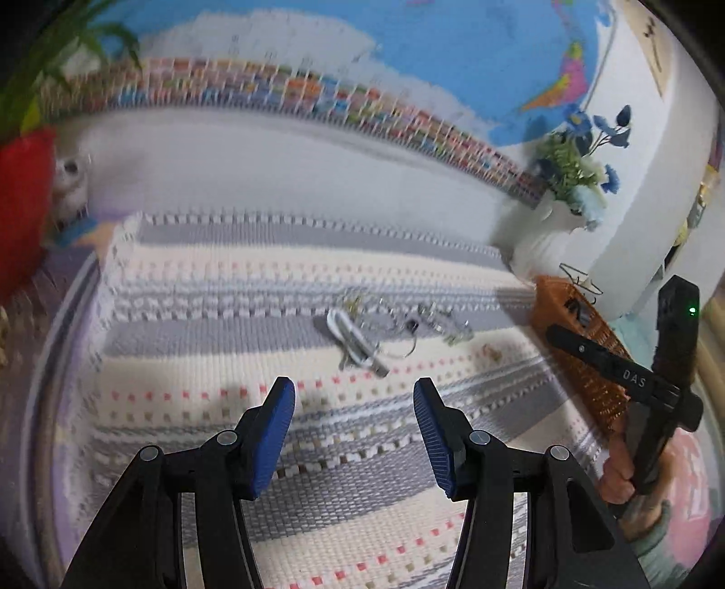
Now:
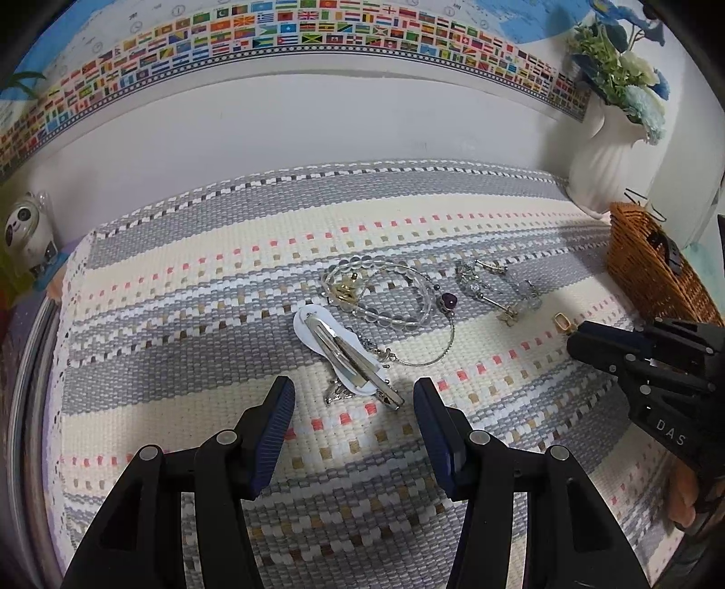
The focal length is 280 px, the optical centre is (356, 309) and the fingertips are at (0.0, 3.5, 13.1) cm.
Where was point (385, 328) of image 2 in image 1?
[374, 333]
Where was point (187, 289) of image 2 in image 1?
[237, 282]
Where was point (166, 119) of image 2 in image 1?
[229, 143]
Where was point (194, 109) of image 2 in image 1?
[254, 144]
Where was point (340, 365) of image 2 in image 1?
[352, 348]
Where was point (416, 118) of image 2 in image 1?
[406, 195]
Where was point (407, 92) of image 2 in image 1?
[406, 175]
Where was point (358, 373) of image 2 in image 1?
[362, 354]
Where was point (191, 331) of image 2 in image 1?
[243, 313]
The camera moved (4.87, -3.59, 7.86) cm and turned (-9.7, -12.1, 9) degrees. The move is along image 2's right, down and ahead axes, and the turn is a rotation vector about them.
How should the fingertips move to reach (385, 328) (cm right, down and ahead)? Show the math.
Same point in image 1: (374, 333)
Lens distortion: small
Corrected for the turn = (374, 333) rotated by (9.7, 12.1, -9) degrees = (435, 277)
Parallax in y = 277 - 328 = -51 px
Pixels from centre = 277 - 309 = -32 px
Depth = (focal length * move down - pixels from centre * move ahead) / parallax = (280 * (-3.59) - (-32) * 7.86) / (-51) = (-1005.2 - (-251.52)) / (-51) = -753.68 / (-51) = 14.8 cm
Right of the camera = (x - centre x) * depth / focal length = (385 - 356) * 14.8 / 280 = 1.5 cm
Down from the camera = (y - centre y) * depth / focal length = (328 - 309) * 14.8 / 280 = 1.0 cm
Offset = (right, down, depth) - fingertips = (1.5, 1.0, 14.8) - (0.0, 3.5, 13.1) = (1.5, -2.5, 1.7) cm
Is that point where the fingertips would close? no
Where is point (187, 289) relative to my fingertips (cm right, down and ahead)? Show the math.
Same point in image 1: (237, 282)
Lens distortion: too large to triangulate
Estimated depth ≈ 15.2 cm
Right of the camera ≈ -10.6 cm
Down from the camera ≈ -1.3 cm
Offset = (right, down, depth) - fingertips = (-10.6, -1.3, 15.2) - (0.0, 3.5, 13.1) = (-10.6, -4.8, 2.1) cm
Is that point where the fingertips would close? no
